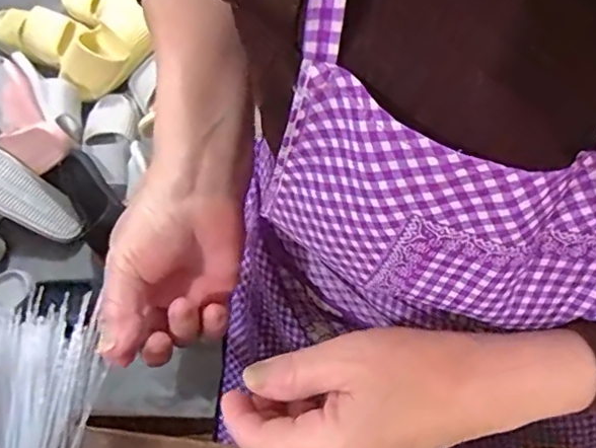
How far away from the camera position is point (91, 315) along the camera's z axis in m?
0.337

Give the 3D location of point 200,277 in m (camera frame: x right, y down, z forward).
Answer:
(-0.059, 0.033, 0.350)

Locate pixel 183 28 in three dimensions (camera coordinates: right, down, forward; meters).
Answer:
(-0.064, -0.112, 0.337)

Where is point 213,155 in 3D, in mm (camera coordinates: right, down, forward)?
(-48, -39, 332)

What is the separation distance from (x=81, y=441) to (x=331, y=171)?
8.07 inches

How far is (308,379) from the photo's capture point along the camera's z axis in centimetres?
25.0

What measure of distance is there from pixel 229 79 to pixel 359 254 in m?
0.160

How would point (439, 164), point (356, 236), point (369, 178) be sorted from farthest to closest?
point (356, 236) > point (369, 178) > point (439, 164)

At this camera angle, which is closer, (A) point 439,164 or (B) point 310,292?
(A) point 439,164

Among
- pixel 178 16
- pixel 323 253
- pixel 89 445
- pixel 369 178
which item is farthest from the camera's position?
pixel 178 16

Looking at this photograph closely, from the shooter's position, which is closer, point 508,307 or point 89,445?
point 508,307

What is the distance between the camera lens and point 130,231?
0.320m

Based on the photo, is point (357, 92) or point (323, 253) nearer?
point (357, 92)

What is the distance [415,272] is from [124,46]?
45.84 inches

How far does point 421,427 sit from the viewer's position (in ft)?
0.751

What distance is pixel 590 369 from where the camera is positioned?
24.0 cm

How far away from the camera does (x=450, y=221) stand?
201mm

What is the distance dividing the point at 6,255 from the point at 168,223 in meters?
0.981

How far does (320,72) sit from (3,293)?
109.0cm

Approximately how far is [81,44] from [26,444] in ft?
3.575

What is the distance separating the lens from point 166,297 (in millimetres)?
350

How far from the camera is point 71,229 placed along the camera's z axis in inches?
46.17

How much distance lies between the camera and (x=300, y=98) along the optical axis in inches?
7.89
